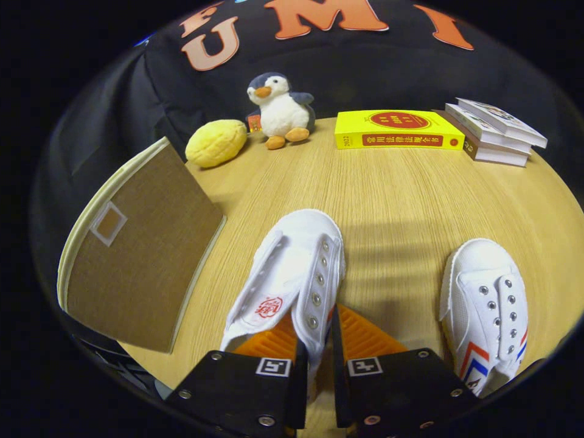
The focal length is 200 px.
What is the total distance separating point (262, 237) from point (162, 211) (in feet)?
0.434

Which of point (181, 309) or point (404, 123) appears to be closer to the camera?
point (181, 309)

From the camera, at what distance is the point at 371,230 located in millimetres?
213

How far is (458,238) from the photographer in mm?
165

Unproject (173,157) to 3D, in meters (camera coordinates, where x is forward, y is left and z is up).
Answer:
(0.200, 0.145, 0.085)

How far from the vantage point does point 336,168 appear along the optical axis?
0.315 m

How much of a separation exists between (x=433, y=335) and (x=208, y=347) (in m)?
0.227

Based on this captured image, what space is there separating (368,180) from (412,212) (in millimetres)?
88

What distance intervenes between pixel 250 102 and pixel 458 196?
774 millimetres

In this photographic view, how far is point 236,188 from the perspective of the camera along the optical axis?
368mm

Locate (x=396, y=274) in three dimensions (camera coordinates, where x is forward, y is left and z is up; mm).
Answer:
(168, -100, -62)

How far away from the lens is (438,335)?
109mm

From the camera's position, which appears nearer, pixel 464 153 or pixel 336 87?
pixel 464 153

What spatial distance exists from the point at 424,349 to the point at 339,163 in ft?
1.059

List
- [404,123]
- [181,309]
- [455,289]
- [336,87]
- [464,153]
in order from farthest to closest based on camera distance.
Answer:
[336,87], [404,123], [464,153], [181,309], [455,289]

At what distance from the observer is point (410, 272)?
6.45 inches

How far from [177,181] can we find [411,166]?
1.101 ft

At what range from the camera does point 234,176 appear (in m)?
0.408

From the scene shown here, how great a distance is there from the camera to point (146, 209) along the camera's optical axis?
0.173 metres

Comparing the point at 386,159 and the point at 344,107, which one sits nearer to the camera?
the point at 386,159

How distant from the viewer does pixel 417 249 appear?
17.8cm

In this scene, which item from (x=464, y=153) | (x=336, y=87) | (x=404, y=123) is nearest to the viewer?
(x=464, y=153)

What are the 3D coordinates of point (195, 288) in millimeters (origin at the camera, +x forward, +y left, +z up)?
(227, 130, -102)
